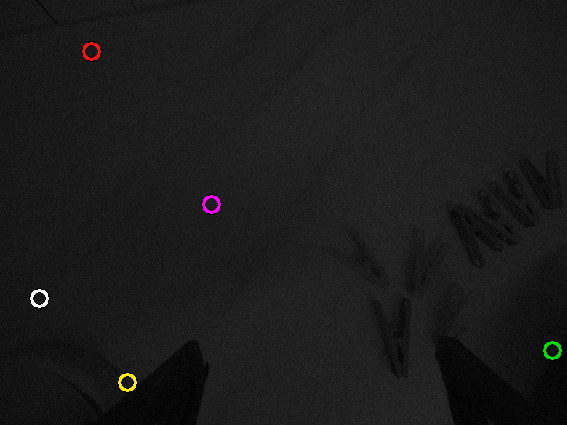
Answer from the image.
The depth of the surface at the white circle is 20.4 centimeters.
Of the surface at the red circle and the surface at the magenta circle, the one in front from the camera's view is the surface at the magenta circle.
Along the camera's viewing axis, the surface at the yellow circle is 18.8 centimeters out.
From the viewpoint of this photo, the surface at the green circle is 18.2 centimeters away.
